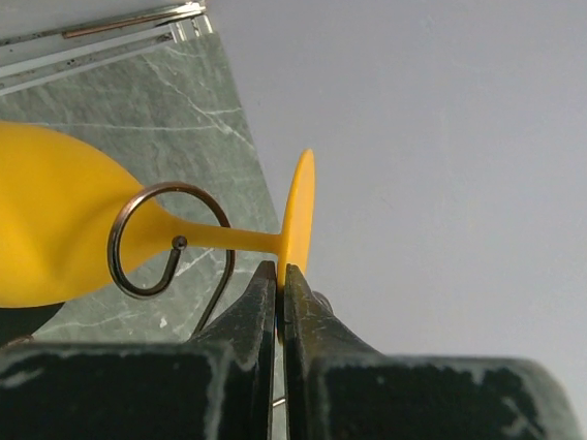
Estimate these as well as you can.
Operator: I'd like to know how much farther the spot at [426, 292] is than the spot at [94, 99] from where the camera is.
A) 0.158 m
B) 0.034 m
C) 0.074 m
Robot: A)
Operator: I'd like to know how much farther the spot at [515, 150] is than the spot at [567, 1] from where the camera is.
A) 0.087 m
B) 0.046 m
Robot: A)
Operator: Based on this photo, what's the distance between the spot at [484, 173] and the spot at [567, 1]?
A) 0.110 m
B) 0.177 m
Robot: B)
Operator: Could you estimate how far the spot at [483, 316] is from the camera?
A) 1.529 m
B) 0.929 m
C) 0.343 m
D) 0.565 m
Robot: D)
